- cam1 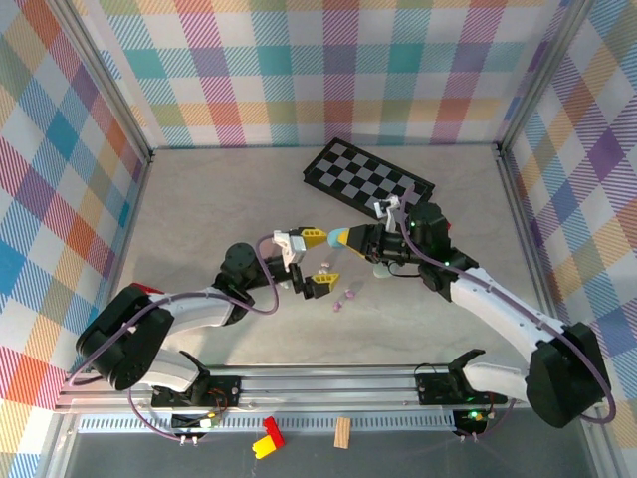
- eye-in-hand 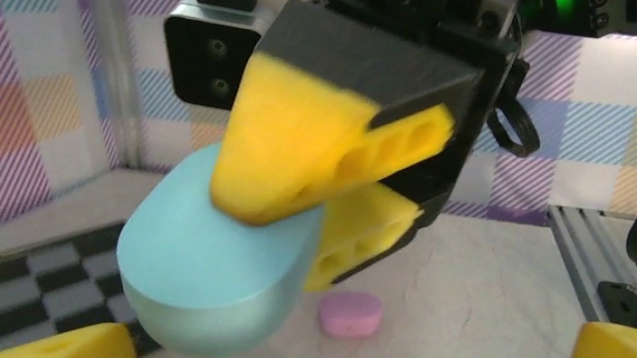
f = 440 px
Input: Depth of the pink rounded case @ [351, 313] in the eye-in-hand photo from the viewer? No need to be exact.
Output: 0.39m
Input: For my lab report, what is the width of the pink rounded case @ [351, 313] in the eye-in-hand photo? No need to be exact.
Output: 0.06m
